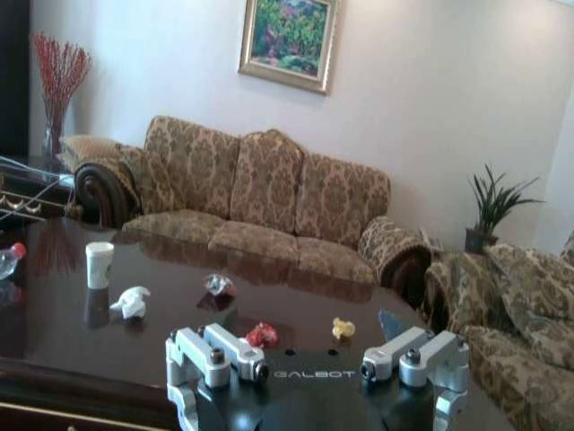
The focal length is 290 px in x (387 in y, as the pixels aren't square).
In the comparison between the spot at column 460, row 232 and the spot at column 338, row 262, the closer to the camera is the spot at column 338, row 262.
When the spot at column 315, row 157 and the spot at column 142, row 350 are compared by distance to the camera, the closer is the spot at column 142, row 350.
For the spot at column 533, row 233 versus the spot at column 5, row 160, the deeper object is the spot at column 533, row 233.
Relative to the camera, the spot at column 369, row 167 sits at a depth of 2.47 meters.
The straight-line distance between the spot at column 315, row 157 and the spot at column 533, row 233 is 2.25 meters.
